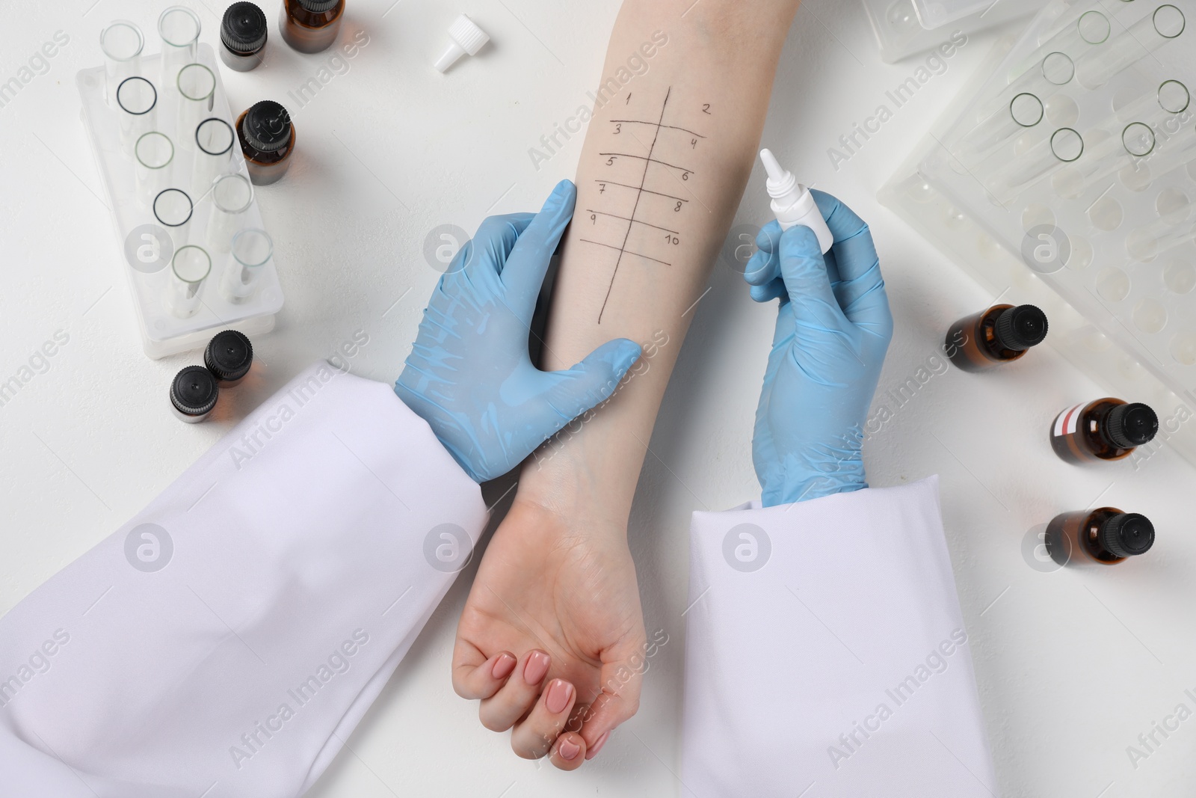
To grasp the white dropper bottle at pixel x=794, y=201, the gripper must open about 21 mm.
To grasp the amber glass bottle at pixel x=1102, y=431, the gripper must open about 35 mm.
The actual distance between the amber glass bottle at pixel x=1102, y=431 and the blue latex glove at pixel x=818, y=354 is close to 180 mm.
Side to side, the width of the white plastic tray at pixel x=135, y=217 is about 72 mm.
